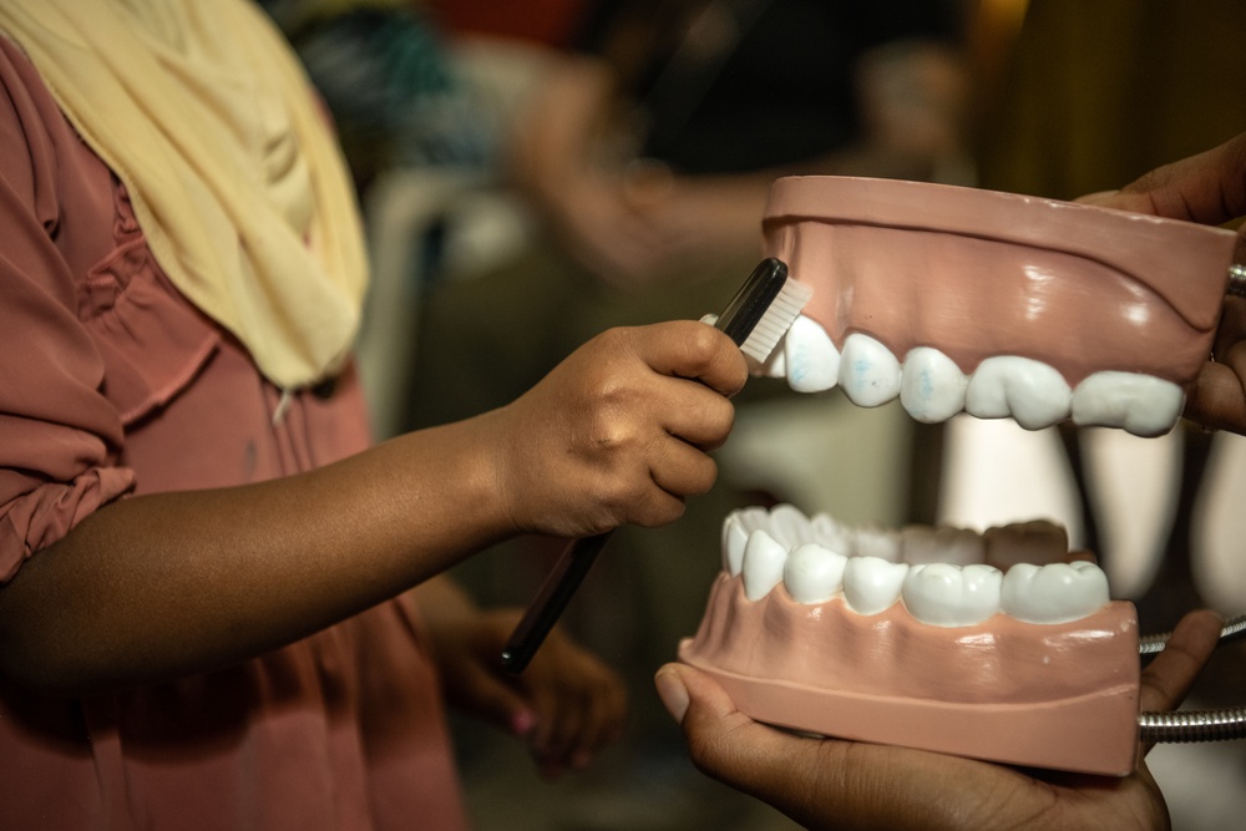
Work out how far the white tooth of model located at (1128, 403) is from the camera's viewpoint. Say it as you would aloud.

Fifty-nine centimetres

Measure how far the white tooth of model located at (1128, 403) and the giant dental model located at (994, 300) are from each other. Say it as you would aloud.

Six centimetres

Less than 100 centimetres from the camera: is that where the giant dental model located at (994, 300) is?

Yes

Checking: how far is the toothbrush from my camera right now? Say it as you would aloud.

Sixty-two centimetres

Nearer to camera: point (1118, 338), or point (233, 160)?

Point (1118, 338)

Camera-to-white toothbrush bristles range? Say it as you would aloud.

Sixty-two centimetres

